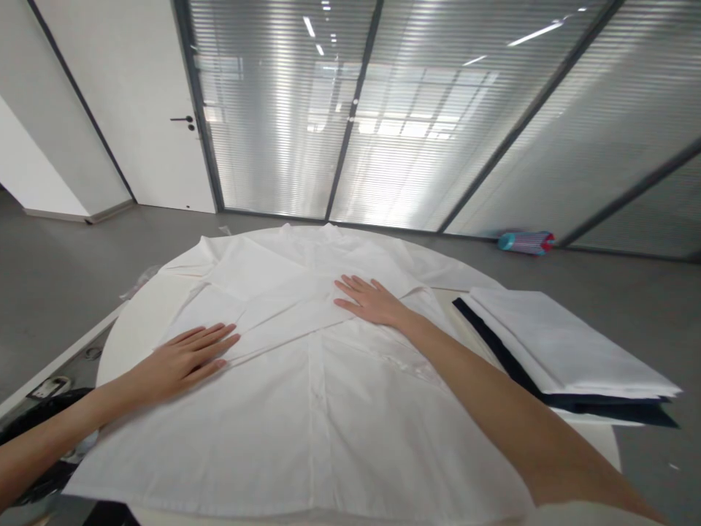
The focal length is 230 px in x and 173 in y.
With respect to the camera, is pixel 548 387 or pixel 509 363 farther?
pixel 509 363

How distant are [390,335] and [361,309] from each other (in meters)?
0.07

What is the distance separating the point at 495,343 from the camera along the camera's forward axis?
42.2 centimetres

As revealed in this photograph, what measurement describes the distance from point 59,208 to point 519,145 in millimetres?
4267

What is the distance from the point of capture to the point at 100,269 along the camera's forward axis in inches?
51.61

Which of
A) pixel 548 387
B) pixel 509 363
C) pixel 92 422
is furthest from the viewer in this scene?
pixel 509 363

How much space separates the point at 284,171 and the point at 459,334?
4138 millimetres

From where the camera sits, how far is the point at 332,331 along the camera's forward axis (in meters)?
0.40

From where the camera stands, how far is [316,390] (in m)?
0.31

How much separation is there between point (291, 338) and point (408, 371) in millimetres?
185

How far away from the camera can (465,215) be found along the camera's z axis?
2569 millimetres

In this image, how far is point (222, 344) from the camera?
0.32 metres

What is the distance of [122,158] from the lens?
5.278 ft

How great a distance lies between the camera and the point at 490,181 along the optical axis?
2.59 m

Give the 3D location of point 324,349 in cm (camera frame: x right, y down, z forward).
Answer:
(-4.3, 18.3, 36.9)

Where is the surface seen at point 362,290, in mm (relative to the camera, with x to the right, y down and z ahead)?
(21, 77, 507)

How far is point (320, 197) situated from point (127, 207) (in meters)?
2.22

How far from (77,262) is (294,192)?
13.420 feet

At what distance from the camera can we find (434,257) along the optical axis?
2.283ft

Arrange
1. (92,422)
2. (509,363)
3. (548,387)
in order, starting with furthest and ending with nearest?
(509,363)
(548,387)
(92,422)

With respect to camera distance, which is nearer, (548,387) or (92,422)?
(92,422)

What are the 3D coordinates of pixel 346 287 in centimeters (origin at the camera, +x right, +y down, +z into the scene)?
(-1.2, 6.8, 50.9)
